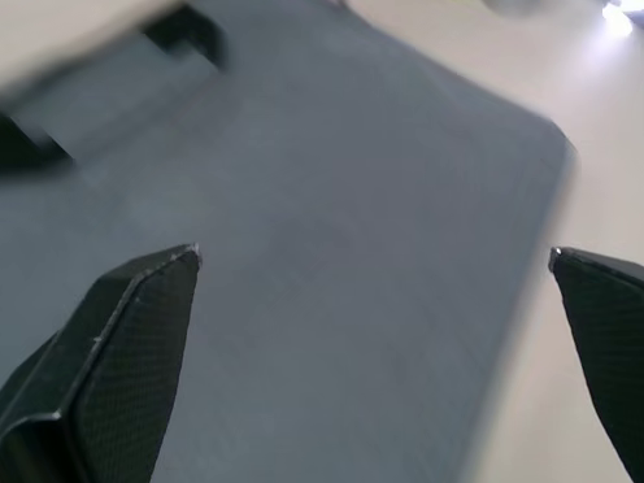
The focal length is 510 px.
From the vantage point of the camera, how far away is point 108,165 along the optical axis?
24.4 cm

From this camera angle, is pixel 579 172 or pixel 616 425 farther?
pixel 579 172

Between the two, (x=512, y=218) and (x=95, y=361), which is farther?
(x=512, y=218)

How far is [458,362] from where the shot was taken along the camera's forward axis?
0.743ft

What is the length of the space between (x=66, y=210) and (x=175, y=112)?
0.079 m

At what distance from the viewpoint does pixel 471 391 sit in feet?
0.716

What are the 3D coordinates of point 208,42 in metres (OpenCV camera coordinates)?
(-0.069, -0.121, 0.306)

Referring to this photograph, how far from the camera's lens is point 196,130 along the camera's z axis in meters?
0.271

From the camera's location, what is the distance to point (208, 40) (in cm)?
30.7

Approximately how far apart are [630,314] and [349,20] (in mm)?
355

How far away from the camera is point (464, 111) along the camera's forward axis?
1.171 ft

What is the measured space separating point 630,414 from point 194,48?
291mm

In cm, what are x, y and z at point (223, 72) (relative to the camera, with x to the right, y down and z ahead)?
(-5.8, -10.0, 29.7)

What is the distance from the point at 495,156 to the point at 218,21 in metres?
0.200

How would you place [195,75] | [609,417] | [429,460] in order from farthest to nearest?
[195,75] → [429,460] → [609,417]

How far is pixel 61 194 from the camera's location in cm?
23.1

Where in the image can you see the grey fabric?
[346,169]

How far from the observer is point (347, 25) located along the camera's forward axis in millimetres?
375
